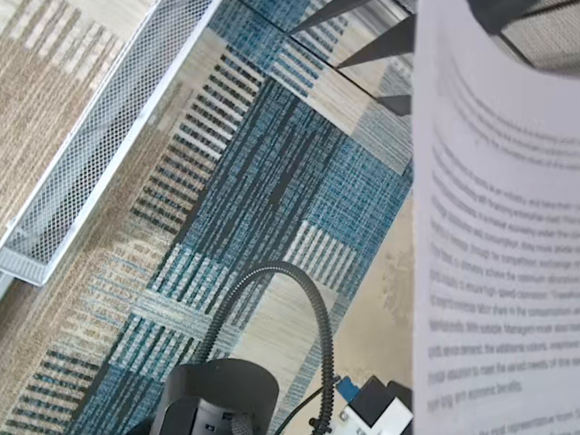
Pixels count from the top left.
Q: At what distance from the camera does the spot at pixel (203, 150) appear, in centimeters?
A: Approx. 72.6 cm
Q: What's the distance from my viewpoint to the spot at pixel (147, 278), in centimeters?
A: Approx. 72.8 cm
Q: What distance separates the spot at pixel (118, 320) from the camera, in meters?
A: Approx. 0.726 m
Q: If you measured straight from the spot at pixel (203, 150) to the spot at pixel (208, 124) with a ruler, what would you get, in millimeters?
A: Approx. 33 mm
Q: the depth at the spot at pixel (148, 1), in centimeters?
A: Approx. 68.8 cm
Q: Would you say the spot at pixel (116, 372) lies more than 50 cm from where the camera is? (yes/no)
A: Yes
